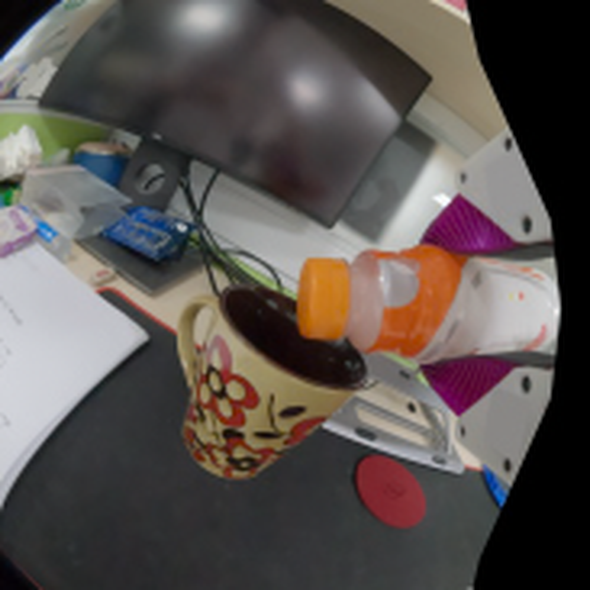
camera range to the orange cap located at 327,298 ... 9.8 cm
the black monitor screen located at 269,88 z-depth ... 29.4 cm
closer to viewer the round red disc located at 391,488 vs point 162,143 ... the round red disc located at 391,488
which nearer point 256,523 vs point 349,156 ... point 256,523
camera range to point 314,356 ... 17.8 cm
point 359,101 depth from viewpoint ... 31.6 cm
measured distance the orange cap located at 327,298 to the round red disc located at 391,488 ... 21.8 cm
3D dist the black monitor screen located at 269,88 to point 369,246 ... 29.2 cm
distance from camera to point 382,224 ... 43.7 cm
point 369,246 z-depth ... 44.8 cm
